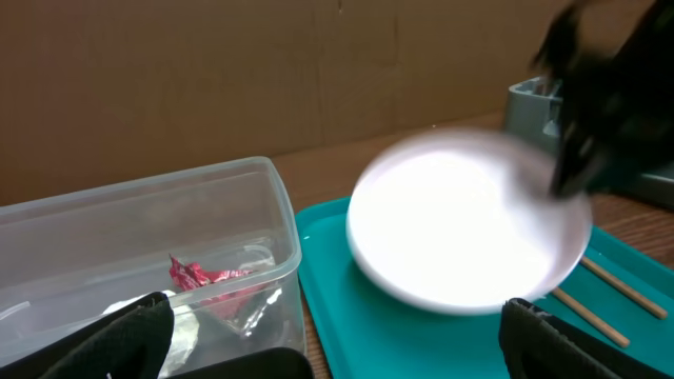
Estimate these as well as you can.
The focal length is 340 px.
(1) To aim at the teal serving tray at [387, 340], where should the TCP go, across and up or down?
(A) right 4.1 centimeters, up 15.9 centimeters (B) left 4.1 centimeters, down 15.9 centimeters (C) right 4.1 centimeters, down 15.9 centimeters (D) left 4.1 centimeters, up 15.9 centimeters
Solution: (C) right 4.1 centimeters, down 15.9 centimeters
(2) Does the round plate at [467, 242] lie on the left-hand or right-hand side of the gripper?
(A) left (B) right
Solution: (B) right
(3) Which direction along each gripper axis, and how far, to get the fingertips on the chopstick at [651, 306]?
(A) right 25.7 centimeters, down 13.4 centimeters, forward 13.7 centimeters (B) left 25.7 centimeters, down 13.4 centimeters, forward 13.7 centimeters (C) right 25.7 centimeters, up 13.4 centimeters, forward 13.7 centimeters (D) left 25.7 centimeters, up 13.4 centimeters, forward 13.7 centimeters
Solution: (A) right 25.7 centimeters, down 13.4 centimeters, forward 13.7 centimeters
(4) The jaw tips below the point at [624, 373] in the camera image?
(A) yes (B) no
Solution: (B) no
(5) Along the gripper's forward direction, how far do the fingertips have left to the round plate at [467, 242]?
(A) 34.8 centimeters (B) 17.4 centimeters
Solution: (B) 17.4 centimeters
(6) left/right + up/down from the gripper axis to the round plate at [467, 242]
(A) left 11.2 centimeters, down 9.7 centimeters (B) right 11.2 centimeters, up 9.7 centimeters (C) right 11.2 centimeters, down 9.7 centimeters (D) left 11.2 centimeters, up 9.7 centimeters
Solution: (C) right 11.2 centimeters, down 9.7 centimeters
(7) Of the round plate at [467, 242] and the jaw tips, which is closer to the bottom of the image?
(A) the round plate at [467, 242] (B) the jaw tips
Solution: (B) the jaw tips
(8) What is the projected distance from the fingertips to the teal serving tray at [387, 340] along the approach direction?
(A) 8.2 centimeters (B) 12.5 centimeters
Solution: (B) 12.5 centimeters
